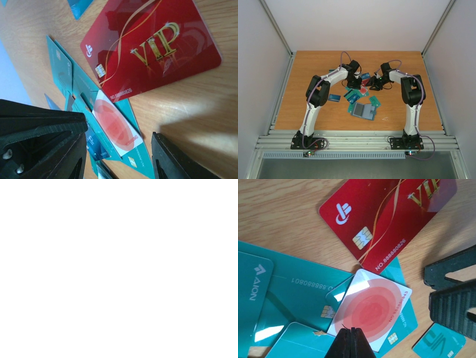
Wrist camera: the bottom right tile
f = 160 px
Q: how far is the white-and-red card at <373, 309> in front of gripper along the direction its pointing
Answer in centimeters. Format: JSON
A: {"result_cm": 2.4}
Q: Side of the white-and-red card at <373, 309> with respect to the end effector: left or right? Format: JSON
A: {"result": "right"}
